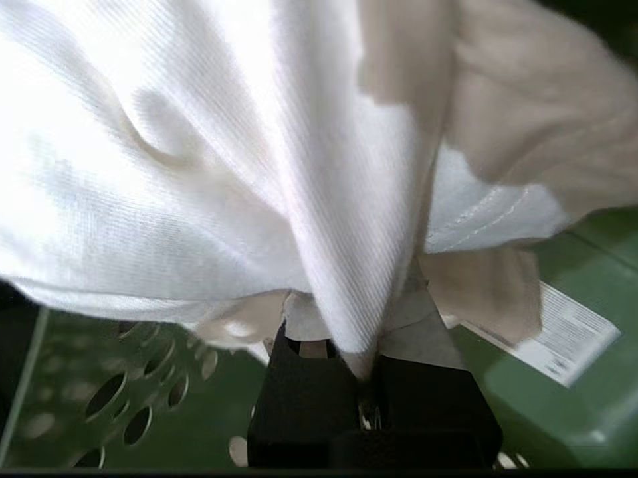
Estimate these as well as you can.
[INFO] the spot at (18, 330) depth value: 32.6 cm
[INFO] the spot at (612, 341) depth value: 35.5 cm
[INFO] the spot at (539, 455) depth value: 37.6 cm
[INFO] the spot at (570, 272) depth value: 35.0 cm
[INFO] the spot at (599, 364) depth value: 36.1 cm
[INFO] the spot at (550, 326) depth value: 36.2 cm
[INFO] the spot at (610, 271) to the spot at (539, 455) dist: 17.0 cm
